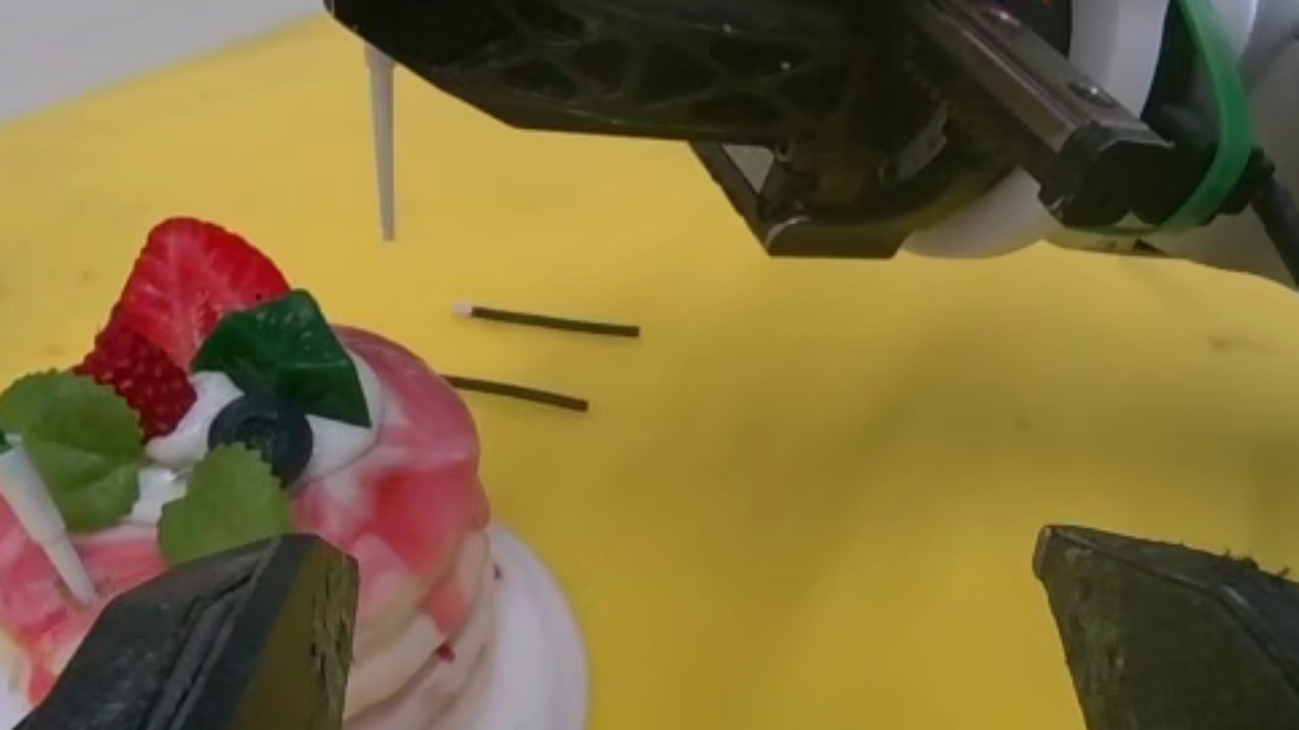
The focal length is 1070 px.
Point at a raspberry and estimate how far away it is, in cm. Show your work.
Location: (125, 362)
Opposite edges: (97, 339), (179, 418)
Apparent size = √((179 - 97)² + (418 - 339)²) = 114 px
True size ≈ 2.0 cm
Depth = focal length × true size / apparent size = 1070 × 2.0 / 114 = 18.8 cm
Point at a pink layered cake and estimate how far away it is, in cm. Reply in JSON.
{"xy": [219, 418], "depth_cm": 17.5}
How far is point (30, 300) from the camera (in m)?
0.33
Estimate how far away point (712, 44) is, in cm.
14.1
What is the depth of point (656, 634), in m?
0.24
